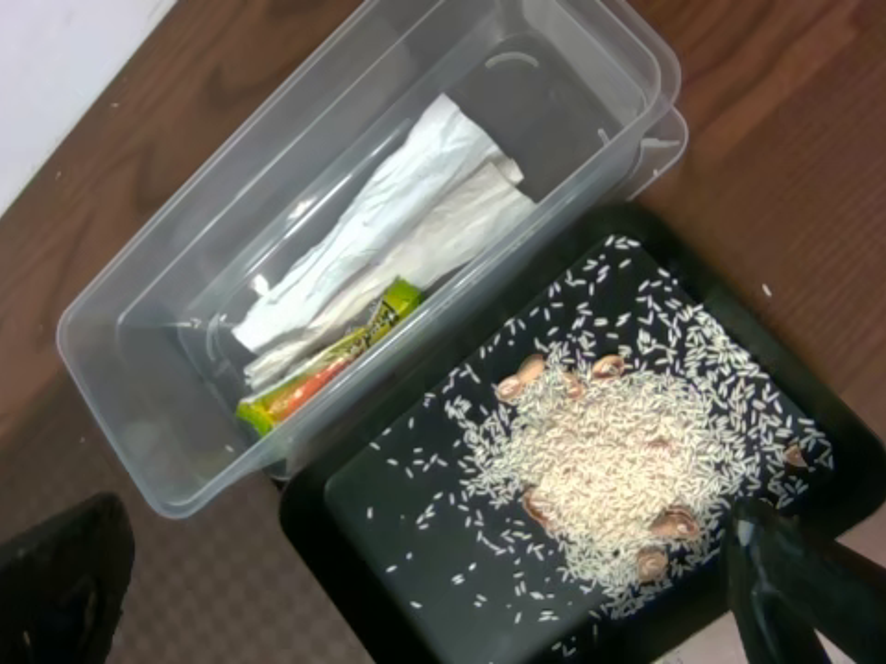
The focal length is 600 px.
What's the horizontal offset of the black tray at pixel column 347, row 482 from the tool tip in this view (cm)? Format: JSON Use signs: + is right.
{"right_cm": -4.6}
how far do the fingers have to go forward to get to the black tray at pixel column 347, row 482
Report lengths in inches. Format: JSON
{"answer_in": 9.1}
